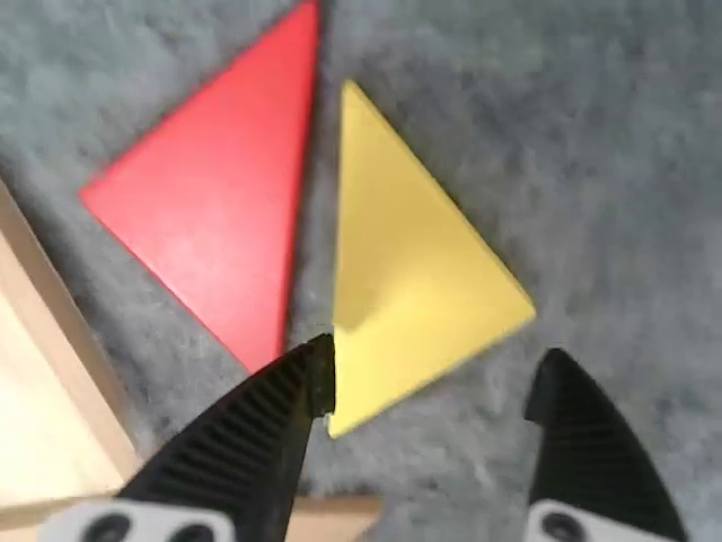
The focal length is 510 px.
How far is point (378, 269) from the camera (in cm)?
13.2
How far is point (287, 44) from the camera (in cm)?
10.7
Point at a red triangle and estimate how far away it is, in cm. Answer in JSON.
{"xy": [216, 216], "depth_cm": 12.5}
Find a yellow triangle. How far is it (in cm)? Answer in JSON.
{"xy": [412, 265], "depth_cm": 13.1}
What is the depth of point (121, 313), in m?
0.147
